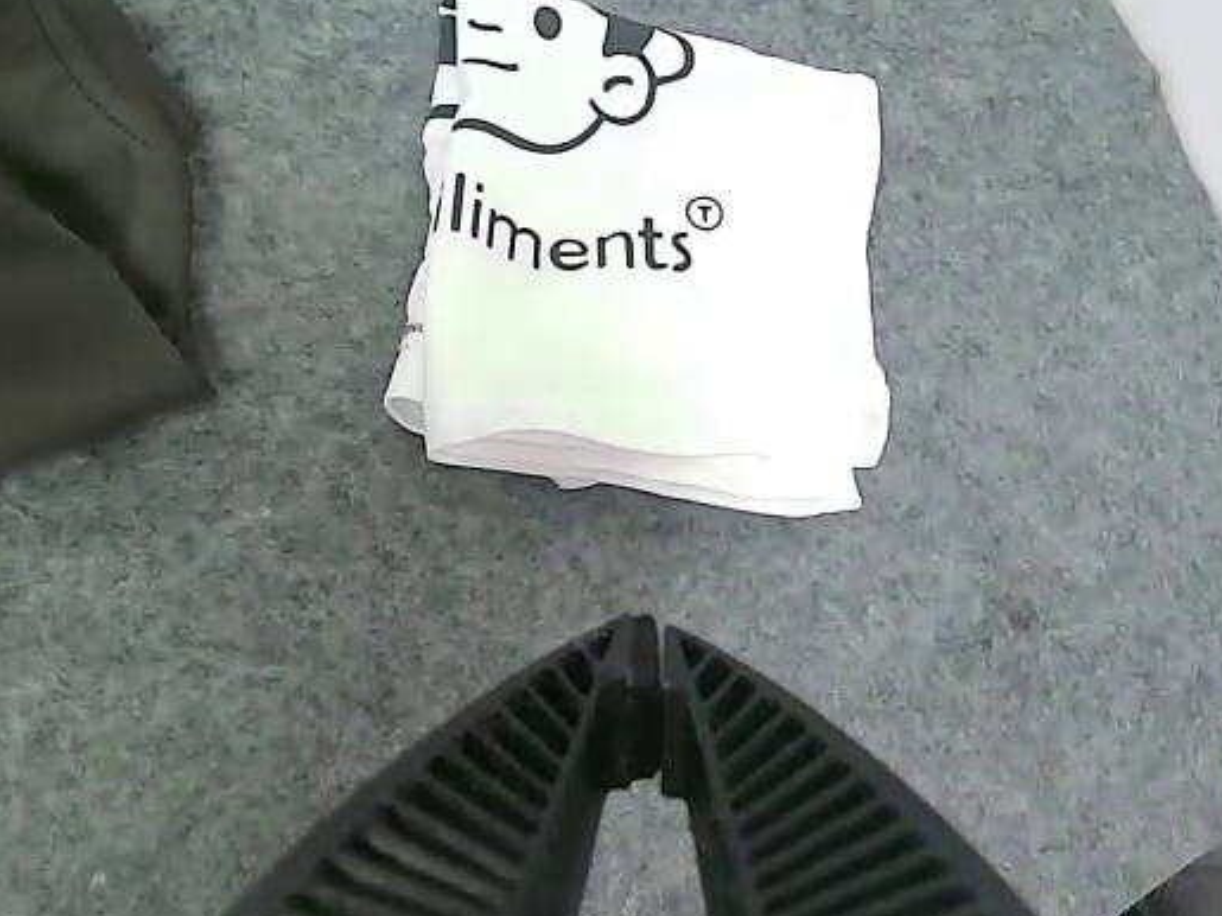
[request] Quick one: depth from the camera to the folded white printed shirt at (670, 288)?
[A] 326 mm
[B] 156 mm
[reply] [A]
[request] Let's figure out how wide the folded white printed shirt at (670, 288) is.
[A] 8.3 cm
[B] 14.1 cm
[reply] [B]
